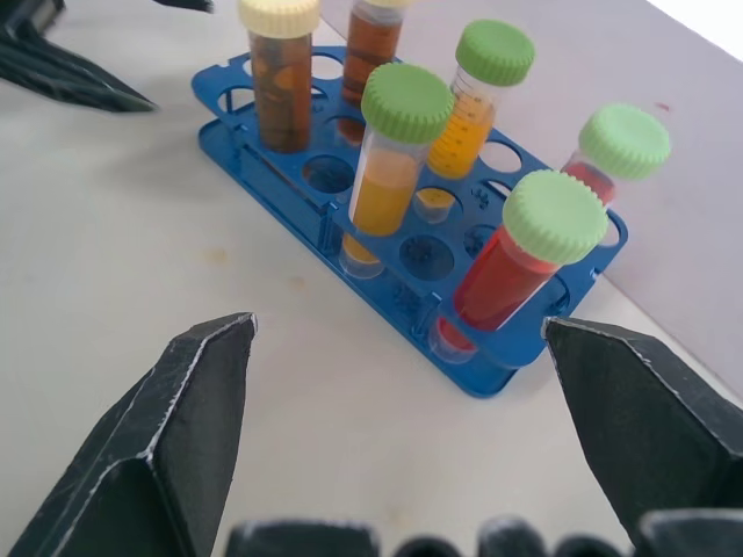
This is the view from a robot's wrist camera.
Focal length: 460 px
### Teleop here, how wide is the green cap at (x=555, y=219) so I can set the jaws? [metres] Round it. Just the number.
0.03

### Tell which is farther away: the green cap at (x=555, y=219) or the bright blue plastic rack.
bright blue plastic rack

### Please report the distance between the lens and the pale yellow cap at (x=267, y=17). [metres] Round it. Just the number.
0.19

